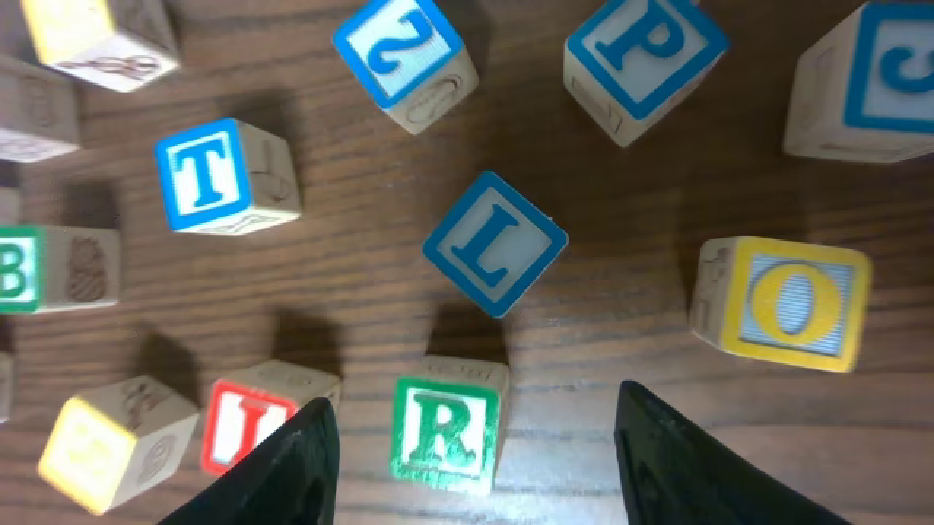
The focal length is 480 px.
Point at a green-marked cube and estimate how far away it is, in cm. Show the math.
Position in the image: (453, 395)
Edge pixels: (394, 416), (503, 430)
Apparent size = √((503 − 394)² + (430 − 416)²) = 110 px
Actual size ≈ 3.1 cm
Depth = focal length × actual size / apparent size = 480 × 3.1 / 110 = 13.5 cm
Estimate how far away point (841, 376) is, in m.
0.139
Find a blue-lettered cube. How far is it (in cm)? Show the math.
Position in the image: (493, 245)
Edge pixels: (453, 207), (535, 281)
Apparent size = √((535 − 453)² + (281 − 207)²) = 110 px
Actual size ≈ 3.0 cm
Depth = focal length × actual size / apparent size = 480 × 3.0 / 110 = 13.1 cm
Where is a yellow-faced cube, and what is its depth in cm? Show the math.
Position in the image: (124, 425)
Edge pixels: (62, 408), (169, 476)
Apparent size = √((169 − 62)² + (476 − 408)²) = 127 px
Actual size ≈ 4.4 cm
Depth = focal length × actual size / apparent size = 480 × 4.4 / 127 = 16.6 cm
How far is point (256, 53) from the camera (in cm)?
17.8
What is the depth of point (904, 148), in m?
0.121
